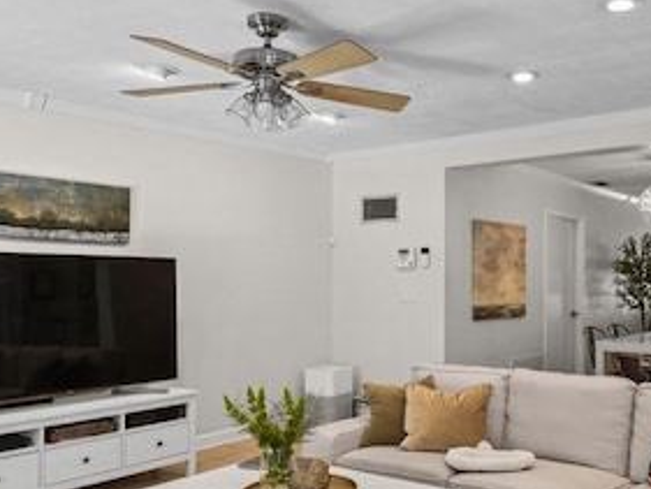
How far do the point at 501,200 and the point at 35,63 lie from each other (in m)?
4.01

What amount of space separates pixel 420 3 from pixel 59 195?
2.99m

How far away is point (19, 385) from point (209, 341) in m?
1.54

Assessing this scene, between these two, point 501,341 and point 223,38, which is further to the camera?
point 501,341

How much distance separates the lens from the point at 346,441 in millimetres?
3697

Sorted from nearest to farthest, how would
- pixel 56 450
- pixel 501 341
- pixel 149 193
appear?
1. pixel 56 450
2. pixel 149 193
3. pixel 501 341

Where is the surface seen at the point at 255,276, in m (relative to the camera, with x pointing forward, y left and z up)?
(5.99, 0.54, -0.29)

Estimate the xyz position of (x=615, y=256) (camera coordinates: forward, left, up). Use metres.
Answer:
(8.53, -3.79, -0.15)

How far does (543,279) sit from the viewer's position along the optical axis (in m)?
7.11

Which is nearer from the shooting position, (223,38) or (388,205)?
(223,38)

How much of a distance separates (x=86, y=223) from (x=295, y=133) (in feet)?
5.60

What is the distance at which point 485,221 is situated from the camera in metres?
6.23

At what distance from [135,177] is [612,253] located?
19.5ft

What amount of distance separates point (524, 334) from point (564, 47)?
391 centimetres

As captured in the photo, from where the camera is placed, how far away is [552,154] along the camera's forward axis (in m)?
5.08

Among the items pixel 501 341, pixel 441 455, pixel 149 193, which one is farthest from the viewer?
pixel 501 341

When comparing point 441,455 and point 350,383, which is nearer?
point 441,455

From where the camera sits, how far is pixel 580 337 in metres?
7.68

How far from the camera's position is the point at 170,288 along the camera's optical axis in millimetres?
5100

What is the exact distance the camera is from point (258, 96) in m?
3.44

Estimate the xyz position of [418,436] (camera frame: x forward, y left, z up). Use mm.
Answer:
(3495, -491, -1003)

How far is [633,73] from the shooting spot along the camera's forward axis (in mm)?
3767

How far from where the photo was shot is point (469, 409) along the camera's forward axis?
348 centimetres
